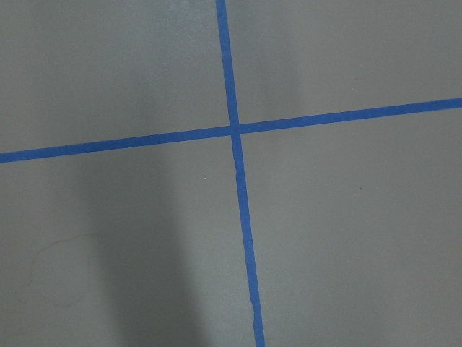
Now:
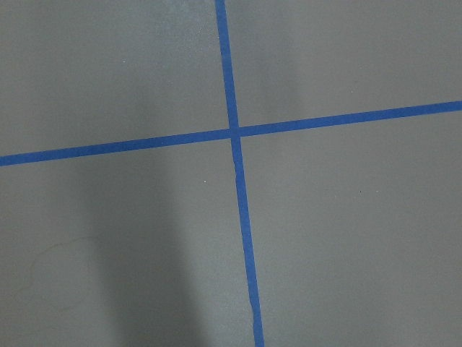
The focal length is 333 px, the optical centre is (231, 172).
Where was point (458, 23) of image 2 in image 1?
[459, 20]
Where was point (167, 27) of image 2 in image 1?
[168, 25]
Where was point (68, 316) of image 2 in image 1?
[69, 313]
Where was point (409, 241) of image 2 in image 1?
[410, 238]
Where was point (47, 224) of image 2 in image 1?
[47, 221]
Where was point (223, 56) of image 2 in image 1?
[223, 53]
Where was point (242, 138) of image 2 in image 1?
[242, 135]
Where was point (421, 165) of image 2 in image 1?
[422, 163]
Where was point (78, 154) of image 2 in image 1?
[78, 151]
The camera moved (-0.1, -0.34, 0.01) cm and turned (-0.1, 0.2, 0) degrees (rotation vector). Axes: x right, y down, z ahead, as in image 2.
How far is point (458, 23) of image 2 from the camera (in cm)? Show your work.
Same point in image 1: (459, 20)
Lens distortion: small
With the camera's turn undone = (459, 20) rotated by (0.1, -0.2, 0) degrees = (457, 20)
Parallax in y = 20 - 23 = -3 px, too small to triangulate
Depth: about 35.0 cm
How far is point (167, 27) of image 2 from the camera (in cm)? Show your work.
Same point in image 1: (168, 25)
Lens distortion: small
With the camera's turn undone = (168, 25) rotated by (0.1, -0.2, 0) degrees = (167, 24)
Parallax in y = 24 - 27 = -3 px, too small to triangulate
Depth: about 34.3 cm
